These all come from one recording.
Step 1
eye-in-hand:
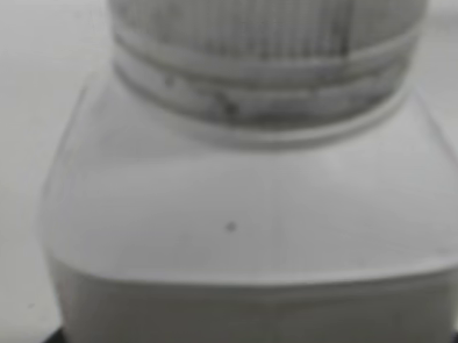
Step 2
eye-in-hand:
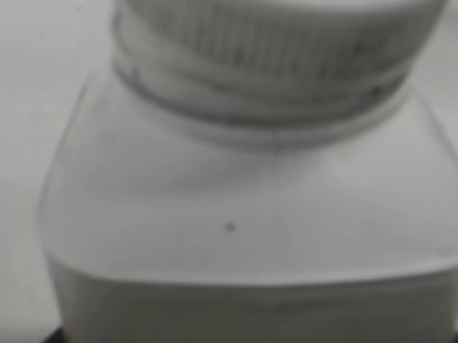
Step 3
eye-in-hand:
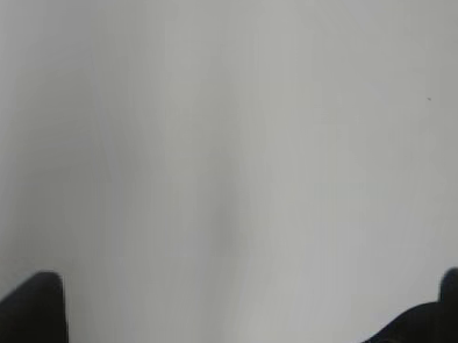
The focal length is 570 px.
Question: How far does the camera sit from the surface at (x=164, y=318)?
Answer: 34.3 cm

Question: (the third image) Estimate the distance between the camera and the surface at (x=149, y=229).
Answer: 35.2 cm

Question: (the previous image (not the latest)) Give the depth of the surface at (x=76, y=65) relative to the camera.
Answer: 29.5 cm

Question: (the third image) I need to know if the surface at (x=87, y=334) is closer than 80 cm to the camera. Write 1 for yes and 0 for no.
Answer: 1

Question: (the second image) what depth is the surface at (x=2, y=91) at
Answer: 27.2 cm

